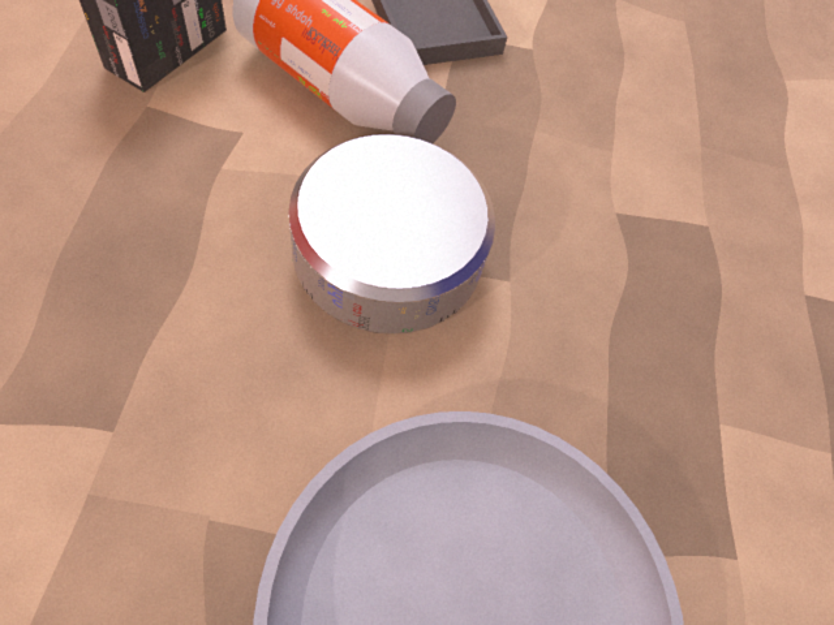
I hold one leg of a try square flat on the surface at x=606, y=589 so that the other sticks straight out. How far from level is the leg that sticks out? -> 90°
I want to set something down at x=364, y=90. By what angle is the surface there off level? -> 64°
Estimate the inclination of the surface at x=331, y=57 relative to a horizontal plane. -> 51°
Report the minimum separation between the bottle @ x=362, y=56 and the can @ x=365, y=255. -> 0.6 cm
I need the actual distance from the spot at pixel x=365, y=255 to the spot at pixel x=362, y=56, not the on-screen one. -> 10.1 cm
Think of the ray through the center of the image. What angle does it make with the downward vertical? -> 30°
